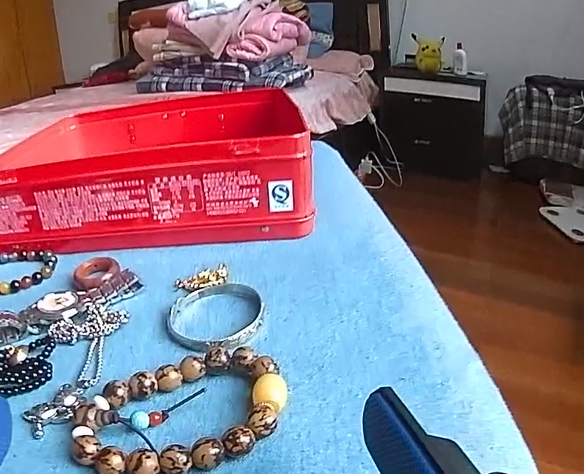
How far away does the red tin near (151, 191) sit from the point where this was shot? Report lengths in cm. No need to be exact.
Roughly 27 cm
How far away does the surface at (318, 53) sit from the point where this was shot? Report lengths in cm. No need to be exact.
Roughly 215 cm
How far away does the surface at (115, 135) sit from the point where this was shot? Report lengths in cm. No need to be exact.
Roughly 47 cm
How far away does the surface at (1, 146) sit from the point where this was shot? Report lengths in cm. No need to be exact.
Roughly 91 cm
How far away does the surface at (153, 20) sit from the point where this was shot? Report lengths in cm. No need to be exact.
Roughly 183 cm
